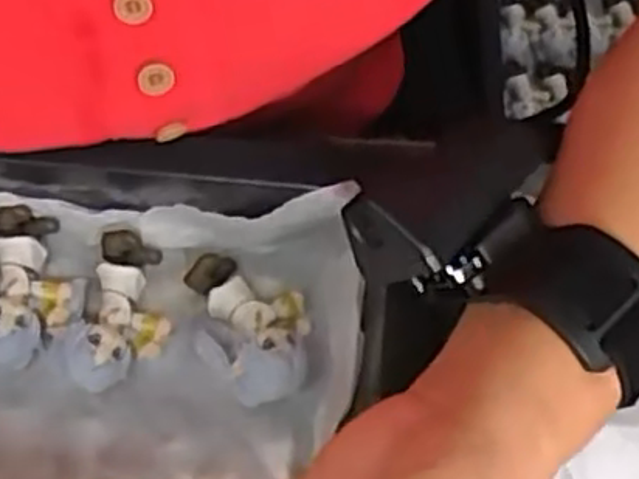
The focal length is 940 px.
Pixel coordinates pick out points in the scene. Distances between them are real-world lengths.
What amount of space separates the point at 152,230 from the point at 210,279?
32 mm

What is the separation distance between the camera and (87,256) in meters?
0.39

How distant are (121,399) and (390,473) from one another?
0.16 m

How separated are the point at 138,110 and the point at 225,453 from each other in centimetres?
15.4

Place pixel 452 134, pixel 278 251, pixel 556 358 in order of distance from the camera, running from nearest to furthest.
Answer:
pixel 556 358, pixel 452 134, pixel 278 251

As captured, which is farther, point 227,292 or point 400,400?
point 227,292

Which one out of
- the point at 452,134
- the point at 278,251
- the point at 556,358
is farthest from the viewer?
the point at 278,251

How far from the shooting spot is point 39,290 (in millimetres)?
363

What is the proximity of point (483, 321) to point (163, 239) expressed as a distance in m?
0.16

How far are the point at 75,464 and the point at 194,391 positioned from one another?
0.06 m

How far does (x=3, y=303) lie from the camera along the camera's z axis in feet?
1.17

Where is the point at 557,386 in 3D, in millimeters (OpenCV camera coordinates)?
(64, 40, 264)

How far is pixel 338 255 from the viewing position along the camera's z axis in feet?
1.26

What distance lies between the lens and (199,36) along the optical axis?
0.939 feet

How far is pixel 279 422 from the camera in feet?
1.27

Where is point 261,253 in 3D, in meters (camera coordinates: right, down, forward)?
(-0.025, 0.006, 0.398)

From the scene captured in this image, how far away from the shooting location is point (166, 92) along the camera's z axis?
29.7 cm

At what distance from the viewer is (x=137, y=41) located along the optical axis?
0.926 feet

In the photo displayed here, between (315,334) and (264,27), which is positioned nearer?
(264,27)

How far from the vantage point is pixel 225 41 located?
289 mm

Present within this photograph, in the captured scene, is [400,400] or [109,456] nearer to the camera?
[400,400]

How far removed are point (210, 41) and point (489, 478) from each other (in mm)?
149

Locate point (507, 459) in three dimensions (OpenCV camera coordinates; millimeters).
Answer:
(48, 57, 253)
